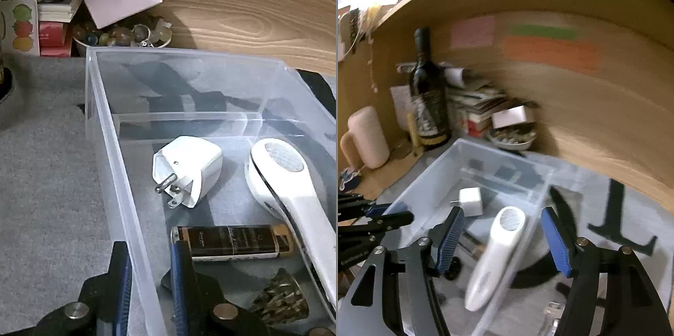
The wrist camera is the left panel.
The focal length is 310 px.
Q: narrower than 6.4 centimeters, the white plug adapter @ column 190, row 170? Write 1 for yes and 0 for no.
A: 1
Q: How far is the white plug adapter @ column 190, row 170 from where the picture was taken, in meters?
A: 0.188 meters
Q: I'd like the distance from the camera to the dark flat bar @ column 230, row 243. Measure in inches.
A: 7.1 inches
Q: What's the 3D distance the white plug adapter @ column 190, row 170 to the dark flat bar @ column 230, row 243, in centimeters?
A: 5.1 centimeters
